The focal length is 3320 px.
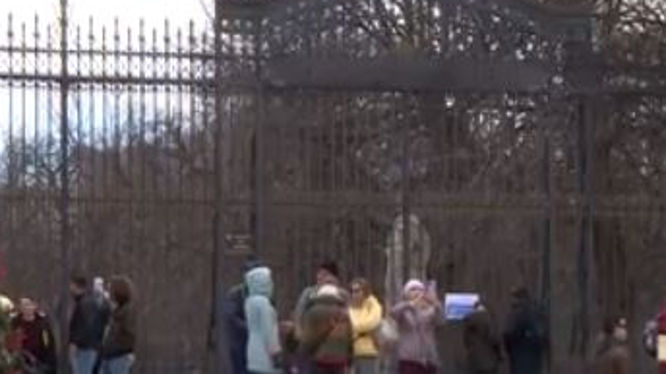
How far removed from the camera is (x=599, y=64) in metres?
30.2

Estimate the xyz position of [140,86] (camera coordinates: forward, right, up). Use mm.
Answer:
(29229, -1693, 885)

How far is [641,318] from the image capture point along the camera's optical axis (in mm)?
32134

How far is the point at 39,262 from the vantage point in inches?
1142

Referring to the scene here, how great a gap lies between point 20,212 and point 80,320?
1.37 meters

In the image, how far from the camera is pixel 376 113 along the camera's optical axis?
97.9 feet

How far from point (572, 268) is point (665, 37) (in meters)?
9.02

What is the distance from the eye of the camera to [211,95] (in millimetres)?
29434

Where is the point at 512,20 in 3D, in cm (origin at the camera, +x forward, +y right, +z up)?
(3019, 163, 152)

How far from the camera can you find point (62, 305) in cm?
2883

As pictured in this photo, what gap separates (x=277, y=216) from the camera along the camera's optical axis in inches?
1161

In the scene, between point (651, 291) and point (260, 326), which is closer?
point (260, 326)

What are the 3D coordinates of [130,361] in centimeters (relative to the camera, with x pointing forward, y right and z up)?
(2767, -168, -145)

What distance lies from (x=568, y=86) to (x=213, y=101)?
328cm

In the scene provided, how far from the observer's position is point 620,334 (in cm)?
2587

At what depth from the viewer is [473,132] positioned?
30259 millimetres

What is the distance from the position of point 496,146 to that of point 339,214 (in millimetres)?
1696

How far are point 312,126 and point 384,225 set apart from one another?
111cm

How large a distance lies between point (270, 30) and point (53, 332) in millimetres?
3556
